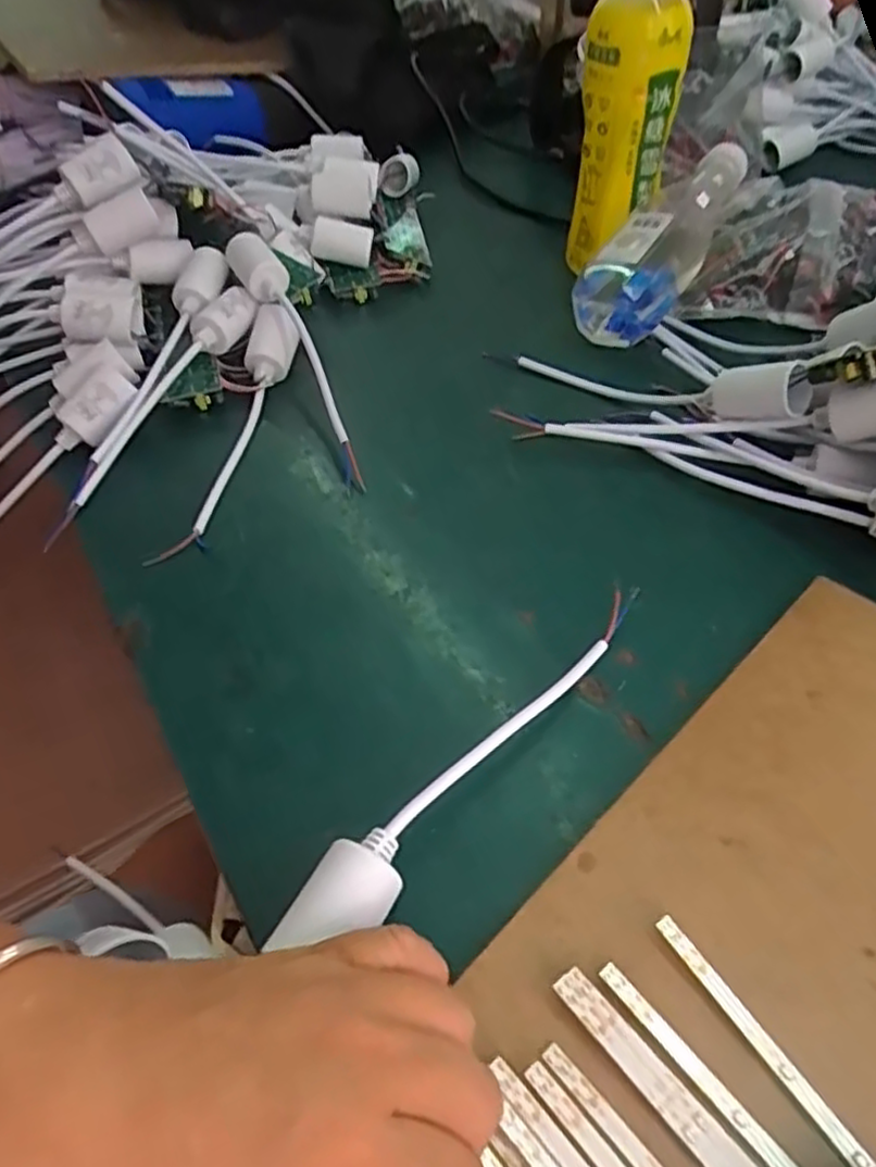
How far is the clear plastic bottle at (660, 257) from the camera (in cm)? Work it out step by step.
Opposite edges: (745, 152), (583, 337)
Actual span ≈ 16.9 cm
Span in pixels = √((745 − 583)² + (337 − 152)²) = 246 px
Focal length ≈ 760 px
Distance from the camera = focal length × actual span ÷ span in pixels = 760 × 16.9 ÷ 246 = 52.2 cm
